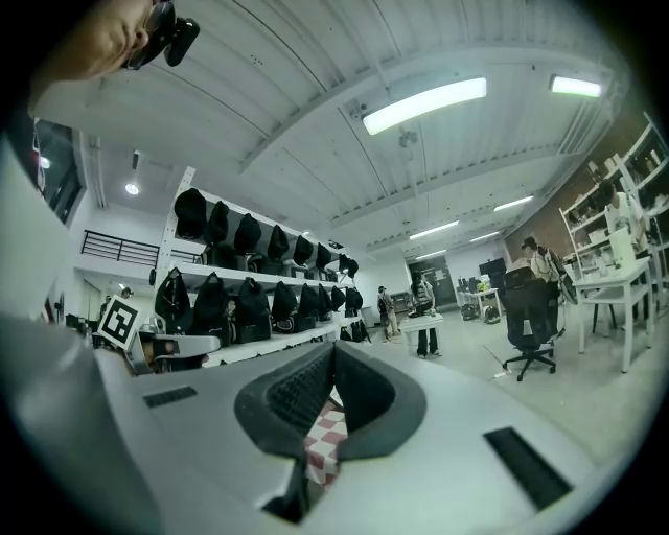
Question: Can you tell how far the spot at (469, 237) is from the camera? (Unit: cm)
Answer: Around 407.5 centimetres

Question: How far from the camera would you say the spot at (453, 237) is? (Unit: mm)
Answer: Around 4299 millimetres

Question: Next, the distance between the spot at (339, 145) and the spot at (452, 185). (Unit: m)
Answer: Around 1.971 metres

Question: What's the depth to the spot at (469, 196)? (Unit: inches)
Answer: Around 104.3 inches

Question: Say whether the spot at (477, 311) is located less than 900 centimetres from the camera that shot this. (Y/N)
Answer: Y

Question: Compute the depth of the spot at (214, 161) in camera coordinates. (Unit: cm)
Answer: Around 135.5 centimetres

